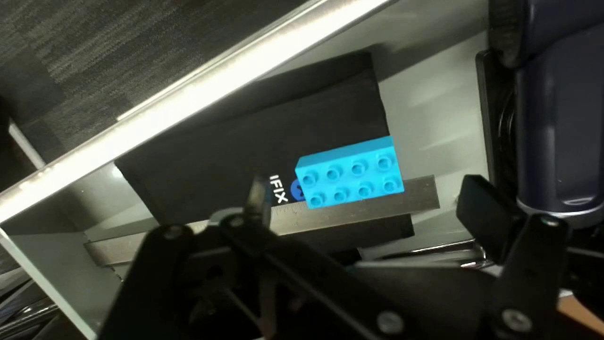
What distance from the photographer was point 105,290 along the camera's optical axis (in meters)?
0.336

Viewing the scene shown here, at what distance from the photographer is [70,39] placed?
113.7cm

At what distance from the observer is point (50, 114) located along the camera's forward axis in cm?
124.9

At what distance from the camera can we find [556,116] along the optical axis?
199 mm

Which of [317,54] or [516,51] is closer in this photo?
[516,51]

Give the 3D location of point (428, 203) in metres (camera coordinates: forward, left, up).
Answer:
(0.239, -0.086, -0.022)

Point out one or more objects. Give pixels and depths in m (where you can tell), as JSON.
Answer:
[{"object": "block", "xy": [350, 175]}, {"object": "steel ruler", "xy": [292, 220], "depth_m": 0.261}]

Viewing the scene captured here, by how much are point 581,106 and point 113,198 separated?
355 mm

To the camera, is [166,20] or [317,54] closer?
[317,54]

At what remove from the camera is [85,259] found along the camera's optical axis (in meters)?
0.329

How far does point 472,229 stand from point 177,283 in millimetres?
122

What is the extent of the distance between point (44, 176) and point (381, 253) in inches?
10.22

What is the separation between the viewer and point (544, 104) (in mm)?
196

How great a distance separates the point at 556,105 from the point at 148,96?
1222 mm

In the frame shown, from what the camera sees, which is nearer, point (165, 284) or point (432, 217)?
point (165, 284)

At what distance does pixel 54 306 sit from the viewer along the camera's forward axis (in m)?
0.547

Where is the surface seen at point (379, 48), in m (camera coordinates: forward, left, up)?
(0.241, -0.052, 0.085)

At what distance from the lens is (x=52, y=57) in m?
1.169
